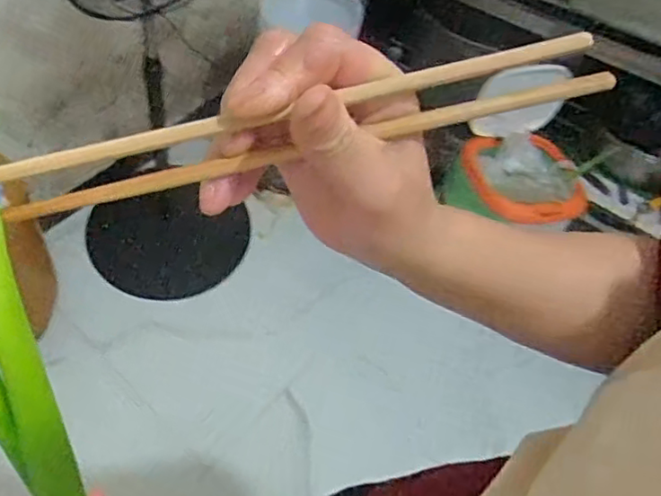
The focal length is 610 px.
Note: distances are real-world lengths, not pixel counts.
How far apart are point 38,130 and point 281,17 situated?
0.695 meters

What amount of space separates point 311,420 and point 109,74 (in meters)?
1.001

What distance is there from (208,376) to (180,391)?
0.257 ft

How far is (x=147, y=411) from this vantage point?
147.1 cm

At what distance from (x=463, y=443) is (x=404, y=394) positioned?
176mm

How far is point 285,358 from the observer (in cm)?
153.4

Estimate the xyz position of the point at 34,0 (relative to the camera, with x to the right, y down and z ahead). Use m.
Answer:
(-0.673, -0.563, 1.234)

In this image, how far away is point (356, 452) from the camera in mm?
1576

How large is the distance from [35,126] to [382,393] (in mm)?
1065

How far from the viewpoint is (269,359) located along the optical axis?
60.27 inches

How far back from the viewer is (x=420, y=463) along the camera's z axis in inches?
62.77

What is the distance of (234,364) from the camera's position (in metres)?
1.518

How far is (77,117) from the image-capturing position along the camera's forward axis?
145.3 cm

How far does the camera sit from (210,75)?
1.511 m

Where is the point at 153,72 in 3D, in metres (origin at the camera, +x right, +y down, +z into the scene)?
(-0.435, -0.428, 1.399)

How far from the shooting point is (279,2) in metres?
1.521

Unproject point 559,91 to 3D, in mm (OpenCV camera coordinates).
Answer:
(85, -63, 256)

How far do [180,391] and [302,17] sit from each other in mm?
997
